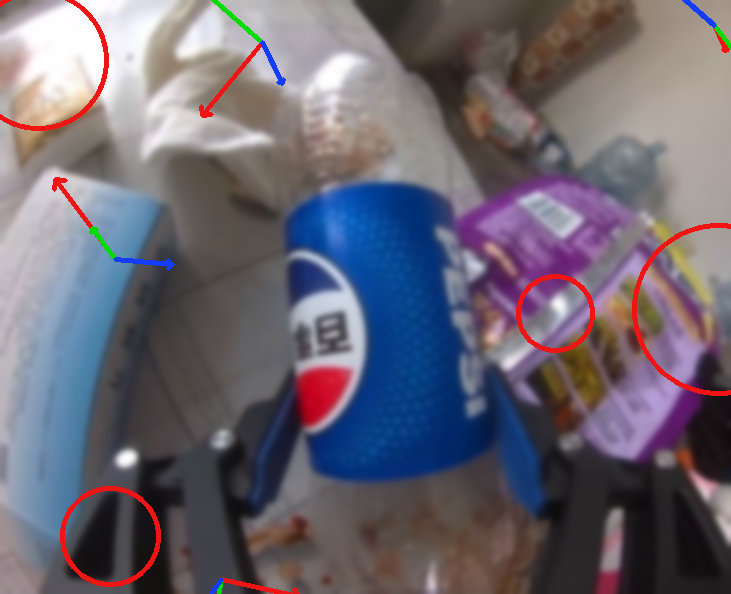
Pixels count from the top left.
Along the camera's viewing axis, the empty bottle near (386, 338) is 9.0 centimetres out.
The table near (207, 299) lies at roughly 15.3 centimetres from the camera.
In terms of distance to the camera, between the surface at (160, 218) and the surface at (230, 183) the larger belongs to the surface at (230, 183).
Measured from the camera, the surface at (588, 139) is 121.3 centimetres away.
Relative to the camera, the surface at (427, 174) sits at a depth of 10.7 centimetres.
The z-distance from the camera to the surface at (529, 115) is 107.5 centimetres.
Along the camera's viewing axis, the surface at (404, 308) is 9.2 centimetres out.
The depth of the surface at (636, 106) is 94.7 centimetres.
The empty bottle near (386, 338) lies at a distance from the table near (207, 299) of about 10.3 centimetres.
